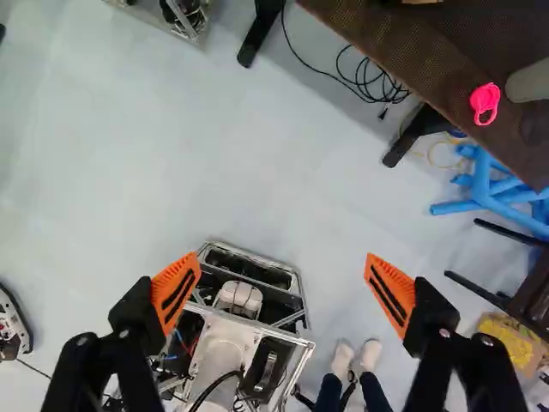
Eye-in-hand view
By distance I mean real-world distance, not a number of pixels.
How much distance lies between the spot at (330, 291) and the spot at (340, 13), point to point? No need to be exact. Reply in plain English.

The distance from the spot at (330, 291) to the spot at (340, 13) is 1.27 metres.

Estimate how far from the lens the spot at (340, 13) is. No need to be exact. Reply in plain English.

The estimated depth of the spot at (340, 13) from the camera is 0.42 metres.

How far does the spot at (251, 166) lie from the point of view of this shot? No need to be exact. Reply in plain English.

Measured from the camera, the spot at (251, 166) is 1.11 metres away.

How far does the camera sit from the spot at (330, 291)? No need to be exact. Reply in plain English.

The spot at (330, 291) lies at roughly 1.29 metres from the camera.

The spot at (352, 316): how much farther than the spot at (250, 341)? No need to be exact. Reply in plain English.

Taking the spot at (250, 341) as the reference, the spot at (352, 316) is farther away by 0.66 metres.

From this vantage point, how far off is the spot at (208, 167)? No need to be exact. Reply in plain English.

From where the picture was taken, the spot at (208, 167) is about 1.11 metres away.

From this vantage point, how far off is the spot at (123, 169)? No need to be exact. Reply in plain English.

The camera is separated from the spot at (123, 169) by 1.10 metres.

